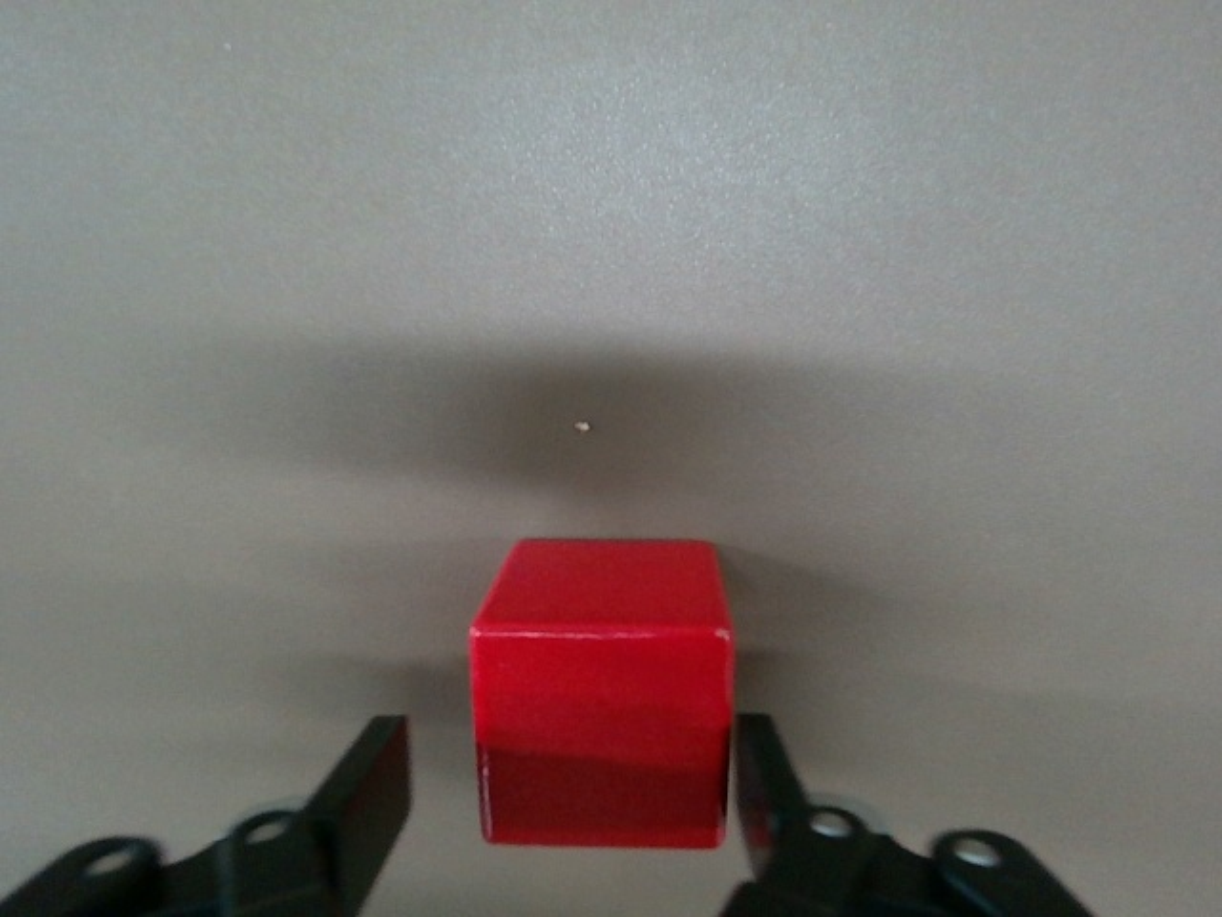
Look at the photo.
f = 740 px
How wide does the red block near [600, 639] measure?
=> 47 millimetres
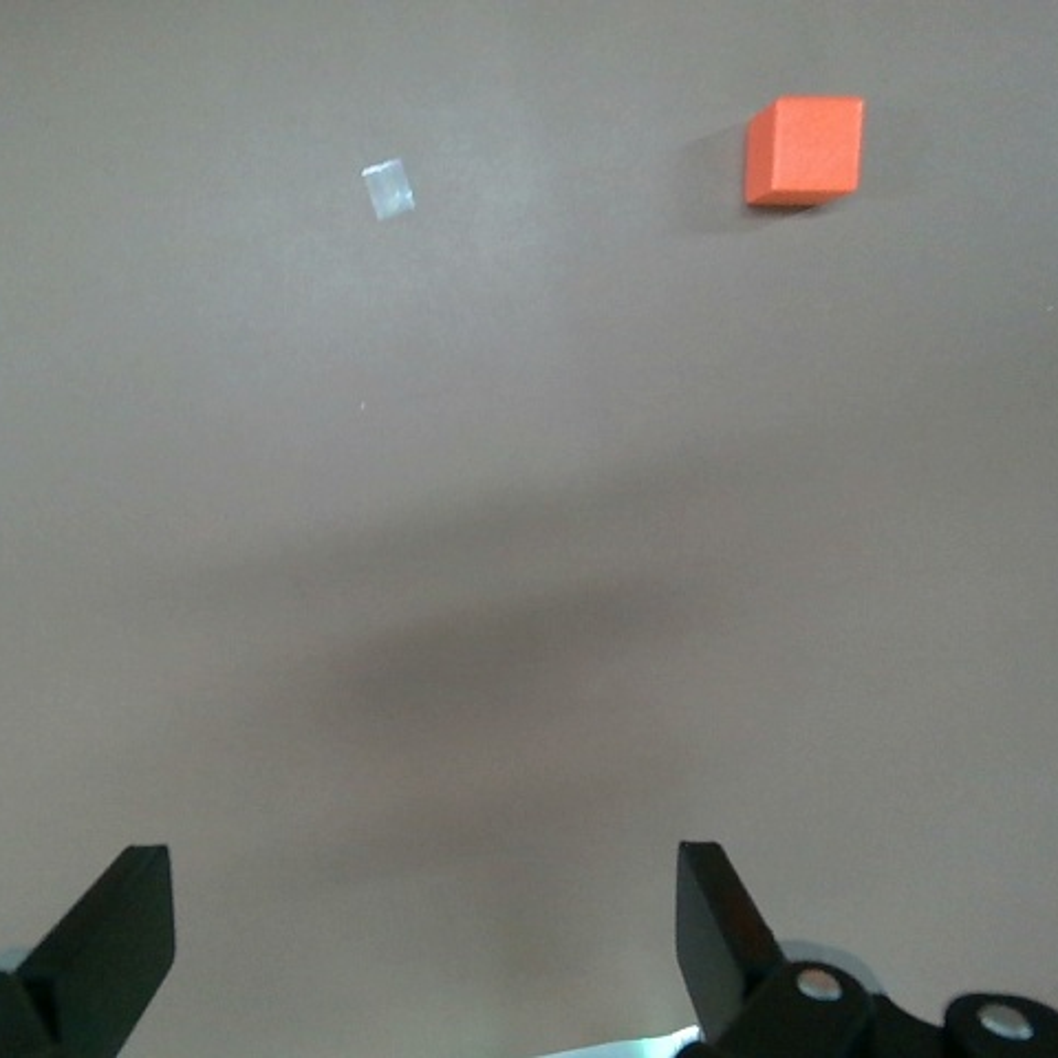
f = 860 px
How wide does the orange block near [805, 142] measure?
=> 62 millimetres
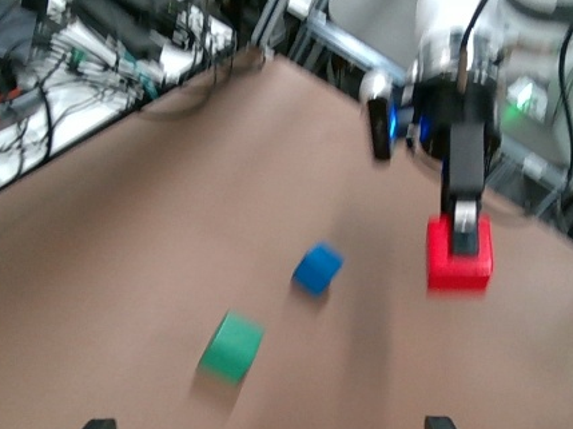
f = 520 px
How wide does the blue block near [319, 266] measure?
=> 48 millimetres
